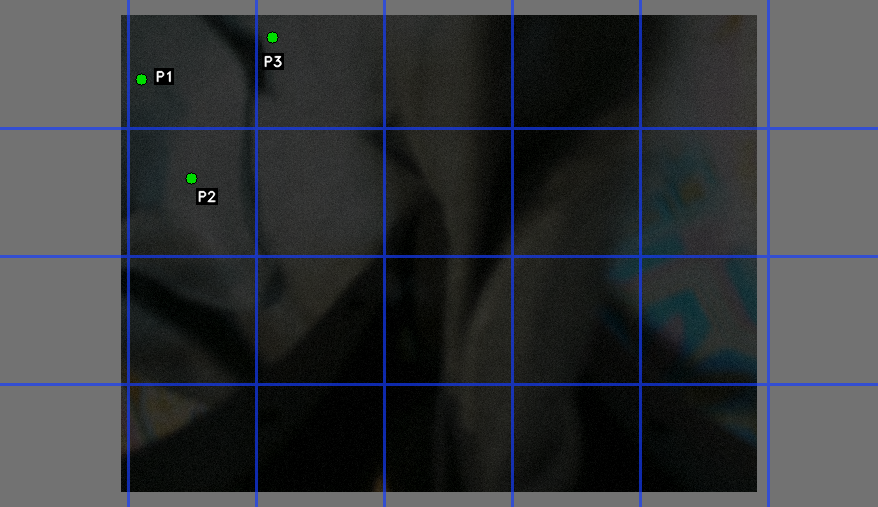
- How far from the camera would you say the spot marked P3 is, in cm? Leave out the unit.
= 14.0
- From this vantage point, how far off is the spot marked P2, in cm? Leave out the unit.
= 16.0
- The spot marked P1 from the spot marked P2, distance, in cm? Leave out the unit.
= 3.9
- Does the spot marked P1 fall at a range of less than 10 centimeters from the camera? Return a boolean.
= False
